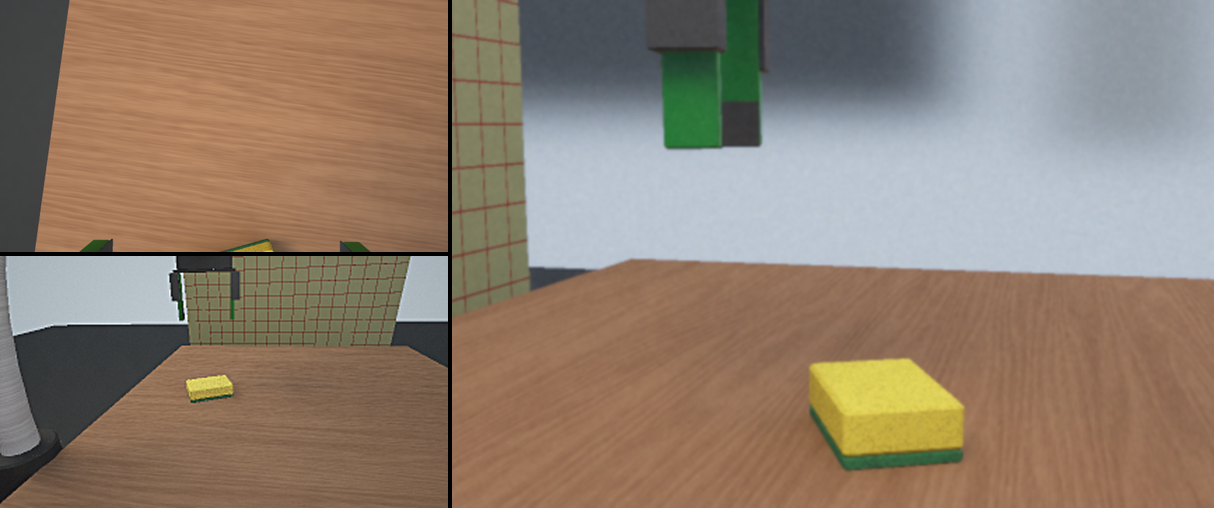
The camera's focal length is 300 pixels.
Compute the depth of the spot at (37,69) in camera coordinates.
(1) 97 centimetres
(2) 62 centimetres
Answer: 1
Can you tell how far the spot at (399,1) is from the camera?
(1) 44 centimetres
(2) 10 centimetres
(3) 27 centimetres
(4) 17 centimetres
Answer: 3
the depth at the spot at (143,219)?
(1) 28 centimetres
(2) 39 centimetres
Answer: 1
In this photo, does the spot at (52,164) lie less than 15 centimetres from the point the shot was taken from?
(1) Yes
(2) No
Answer: 2
